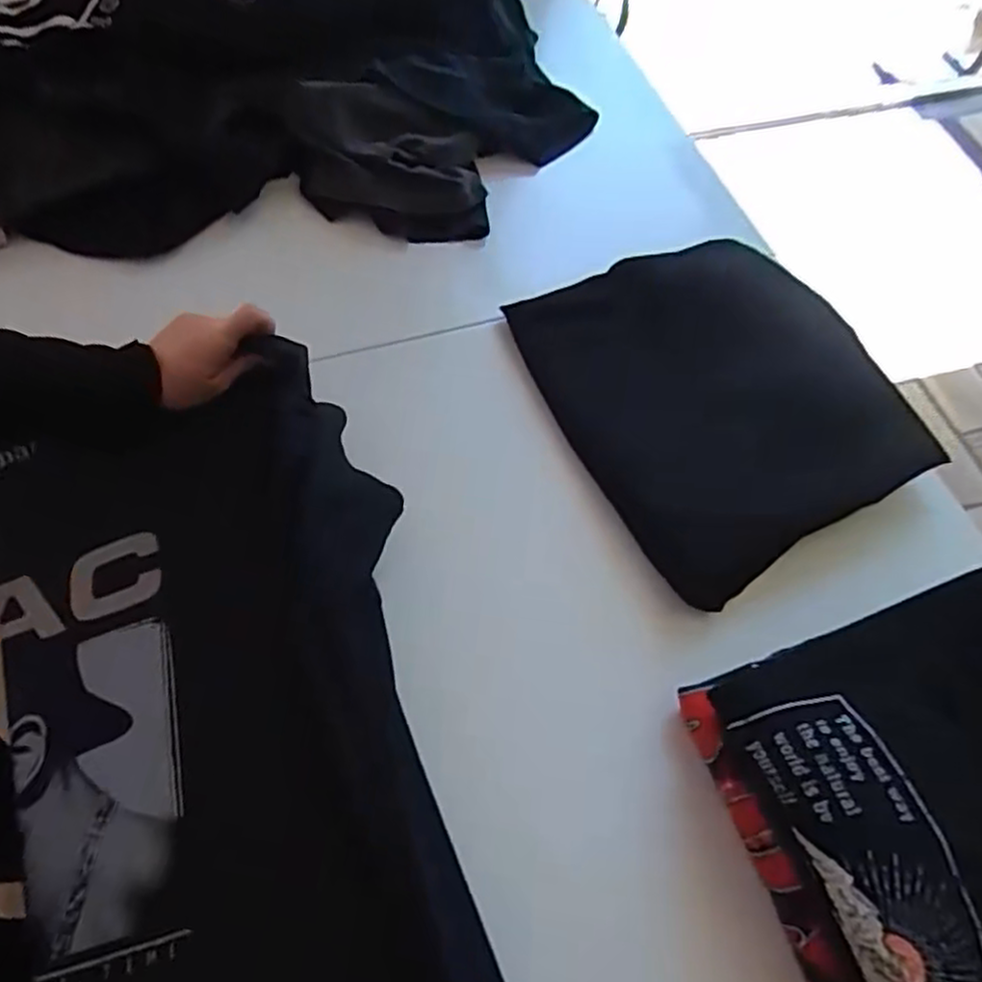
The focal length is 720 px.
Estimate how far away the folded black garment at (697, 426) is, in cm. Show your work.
Edges: (520, 301), (721, 610)
Physical size ≈ 30.5 cm
Size in pixels = √((721 - 520)² + (610 - 301)²) = 369 px
Distance = focal length × physical size / size in pixels = 720 × 30.5 / 369 = 59.5 cm
